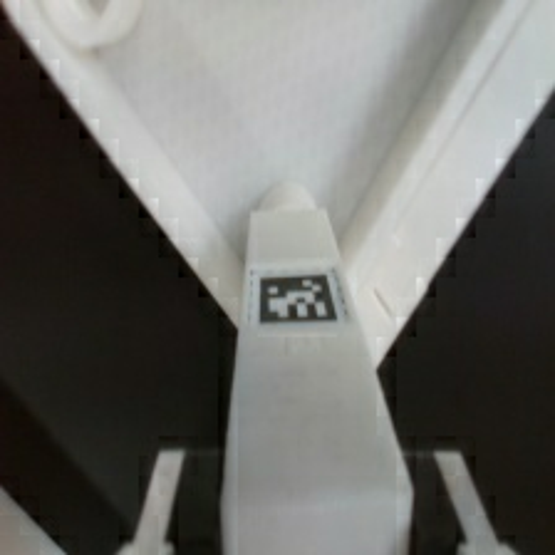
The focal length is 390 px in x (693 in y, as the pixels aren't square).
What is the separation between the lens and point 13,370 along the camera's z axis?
0.670 ft

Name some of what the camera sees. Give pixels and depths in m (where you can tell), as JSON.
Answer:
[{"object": "round corner socket", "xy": [87, 16]}, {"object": "tabletop", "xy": [236, 112], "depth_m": 0.178}, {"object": "leg", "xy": [303, 372], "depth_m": 0.082}]

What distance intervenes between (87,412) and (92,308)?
0.115 ft

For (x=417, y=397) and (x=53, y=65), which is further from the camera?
(x=417, y=397)

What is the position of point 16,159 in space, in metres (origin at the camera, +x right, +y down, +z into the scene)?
(-0.124, -0.030, 0.183)

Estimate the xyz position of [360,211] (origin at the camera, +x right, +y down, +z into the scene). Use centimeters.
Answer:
(3.6, -1.6, 18.0)

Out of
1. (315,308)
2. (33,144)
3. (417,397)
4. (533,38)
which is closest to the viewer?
(315,308)

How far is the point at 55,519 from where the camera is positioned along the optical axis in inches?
8.77

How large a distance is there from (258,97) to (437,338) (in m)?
0.112

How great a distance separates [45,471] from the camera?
216mm

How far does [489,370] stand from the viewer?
0.204 m

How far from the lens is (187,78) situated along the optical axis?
175 mm

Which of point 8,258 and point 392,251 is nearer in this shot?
point 392,251

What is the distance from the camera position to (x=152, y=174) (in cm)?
16.6

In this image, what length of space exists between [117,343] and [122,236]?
0.108ft

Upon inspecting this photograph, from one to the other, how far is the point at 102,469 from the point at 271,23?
16.1cm

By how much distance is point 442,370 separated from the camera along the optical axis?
0.204 m

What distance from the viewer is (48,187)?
18.5 cm
